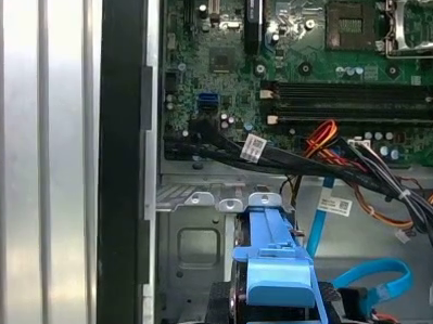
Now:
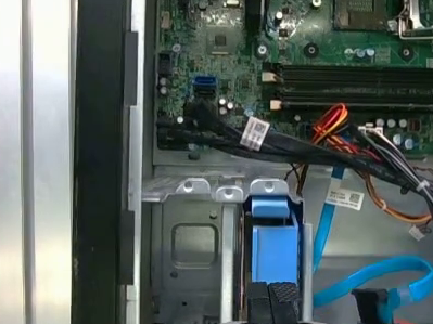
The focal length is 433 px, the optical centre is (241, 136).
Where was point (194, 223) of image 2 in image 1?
[198, 227]
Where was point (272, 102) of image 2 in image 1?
[269, 117]
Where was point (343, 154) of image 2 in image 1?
[333, 166]
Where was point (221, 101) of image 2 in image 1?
[223, 116]
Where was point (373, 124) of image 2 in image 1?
[362, 137]
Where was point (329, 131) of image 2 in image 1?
[321, 145]
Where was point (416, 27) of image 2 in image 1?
[401, 48]
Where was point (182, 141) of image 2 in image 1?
[187, 153]
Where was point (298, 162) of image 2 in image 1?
[293, 173]
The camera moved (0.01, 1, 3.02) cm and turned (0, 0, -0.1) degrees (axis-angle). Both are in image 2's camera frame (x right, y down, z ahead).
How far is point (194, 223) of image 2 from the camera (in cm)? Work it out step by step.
In image 1: (198, 227)
Lens distortion: small
Without the rotation = (198, 227) rotated by (0, 0, 0.1) degrees = (198, 227)
Disparity in x = 198 − 194 = 4 px, too small to triangulate
Depth by eye ≈ 34.6 cm
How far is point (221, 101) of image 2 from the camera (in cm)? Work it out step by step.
In image 1: (223, 116)
Lens distortion: small
Without the rotation = (223, 116) rotated by (0, 0, 0.1) degrees = (223, 116)
Disparity in y = 116 − 101 = 15 px
Pixels from centre = 116 − 136 = -20 px
Depth = (focal length × move down − pixels from centre × move ahead) ÷ disparity = (433 × 1 − (-20) × 3.02) ÷ 15 = (433 − (-60.4)) ÷ 15 = 493.4 ÷ 15 = 32.9 cm
